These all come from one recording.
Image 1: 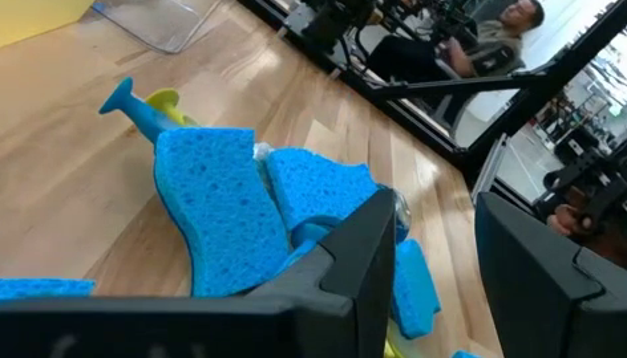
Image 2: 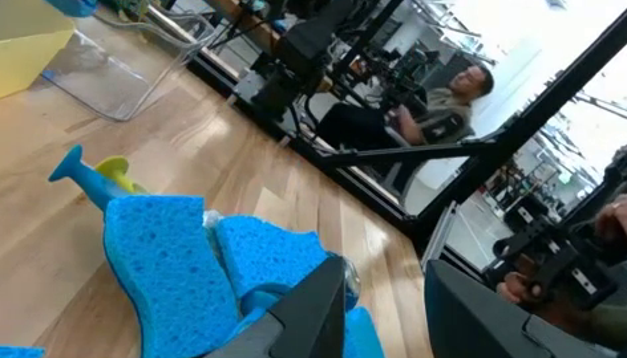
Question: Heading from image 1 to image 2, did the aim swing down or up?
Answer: up

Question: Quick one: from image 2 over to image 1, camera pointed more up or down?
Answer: down

